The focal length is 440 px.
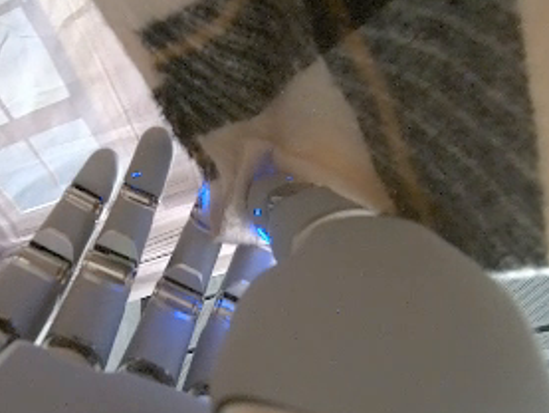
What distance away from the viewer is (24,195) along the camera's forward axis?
24.76 inches

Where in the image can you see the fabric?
[407, 74]

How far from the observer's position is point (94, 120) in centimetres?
57.9

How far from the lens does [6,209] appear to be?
2.096ft

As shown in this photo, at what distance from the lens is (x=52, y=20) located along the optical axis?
19.44 inches

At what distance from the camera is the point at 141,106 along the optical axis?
0.583 m

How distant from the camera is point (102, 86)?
0.553 metres

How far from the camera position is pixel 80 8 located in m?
0.494
